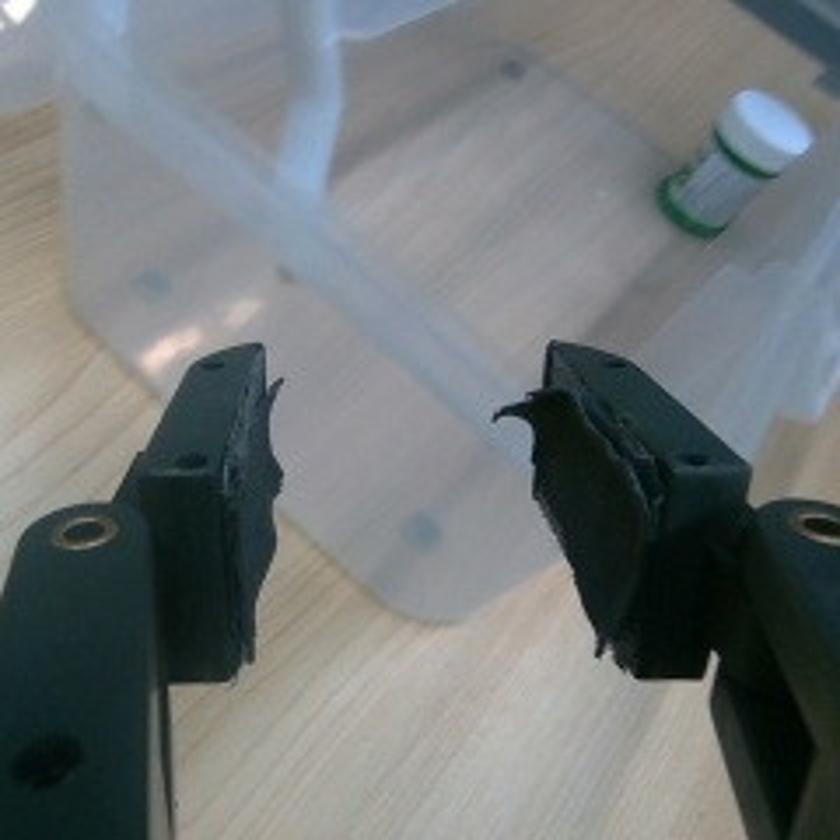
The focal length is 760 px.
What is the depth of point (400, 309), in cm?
14.2
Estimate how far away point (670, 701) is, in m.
0.234
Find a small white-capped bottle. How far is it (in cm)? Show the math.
Location: (761, 141)
Endpoints: (707, 140), (759, 192)
Apparent size = √((759 - 707)² + (192 - 140)²) = 74 px
Real size ≈ 3.3 cm
Distance = focal length · real size / apparent size = 760 · 3.3 / 74 = 33.9 cm
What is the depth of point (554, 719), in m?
0.220
